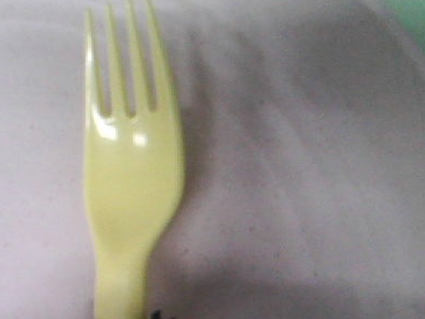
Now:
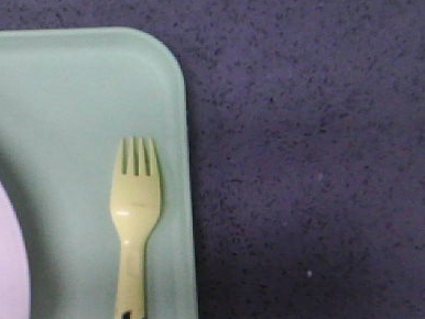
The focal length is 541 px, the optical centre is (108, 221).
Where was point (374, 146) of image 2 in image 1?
out of view
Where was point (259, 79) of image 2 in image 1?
out of view
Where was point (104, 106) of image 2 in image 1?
out of view
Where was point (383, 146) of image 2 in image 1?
out of view
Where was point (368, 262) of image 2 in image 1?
out of view
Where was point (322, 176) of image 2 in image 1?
out of view
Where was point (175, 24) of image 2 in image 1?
out of view
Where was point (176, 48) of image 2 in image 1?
out of view
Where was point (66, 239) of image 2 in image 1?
out of view
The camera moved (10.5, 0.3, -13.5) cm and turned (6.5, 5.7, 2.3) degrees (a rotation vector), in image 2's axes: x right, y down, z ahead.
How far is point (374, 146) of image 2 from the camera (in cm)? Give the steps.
Same point in image 1: out of view, so can't triangulate
Estimated depth ≈ 28.7 cm
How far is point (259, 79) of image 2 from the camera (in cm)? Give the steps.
Same point in image 1: out of view, so can't triangulate
Estimated depth ≈ 29.4 cm
